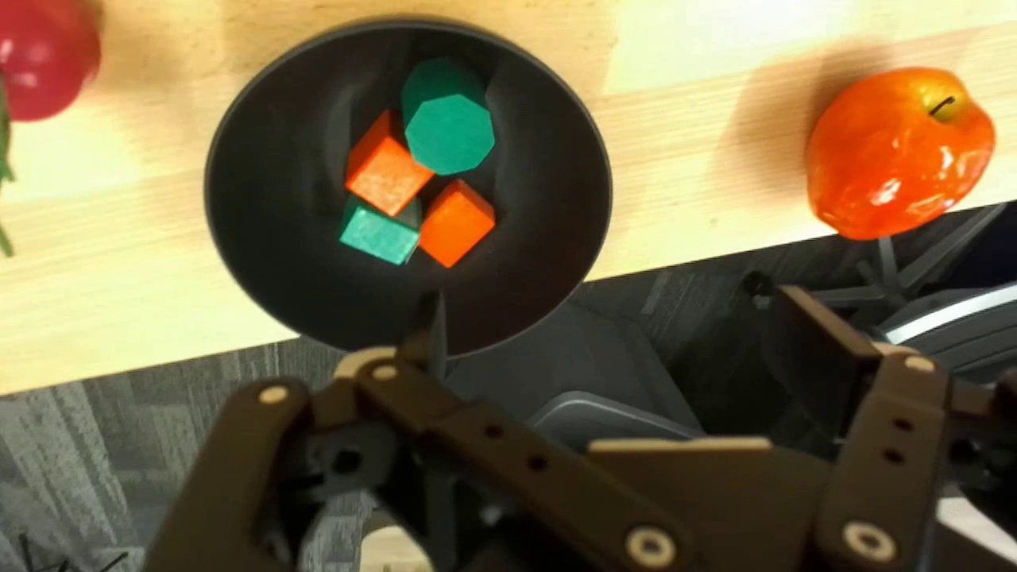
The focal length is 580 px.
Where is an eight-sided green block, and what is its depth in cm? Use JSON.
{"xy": [446, 117], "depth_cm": 24.7}
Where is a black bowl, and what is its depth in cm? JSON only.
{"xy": [330, 291], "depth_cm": 29.8}
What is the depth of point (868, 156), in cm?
27.5
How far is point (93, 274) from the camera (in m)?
0.320
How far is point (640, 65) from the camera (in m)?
0.289
